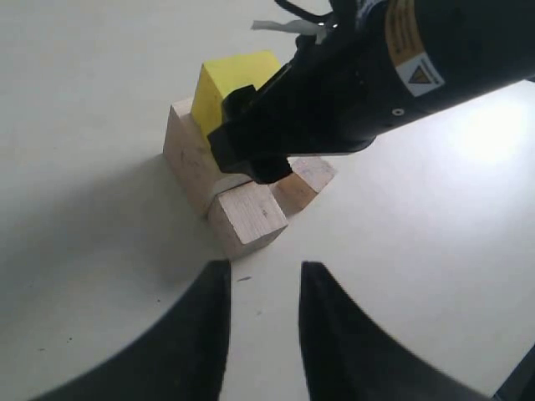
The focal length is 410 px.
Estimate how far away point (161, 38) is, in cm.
48.8
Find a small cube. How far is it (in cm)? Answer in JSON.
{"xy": [246, 216], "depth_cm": 35.7}
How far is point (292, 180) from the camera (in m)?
0.41
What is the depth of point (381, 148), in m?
0.51
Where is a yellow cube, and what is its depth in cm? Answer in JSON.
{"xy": [223, 75], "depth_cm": 30.2}
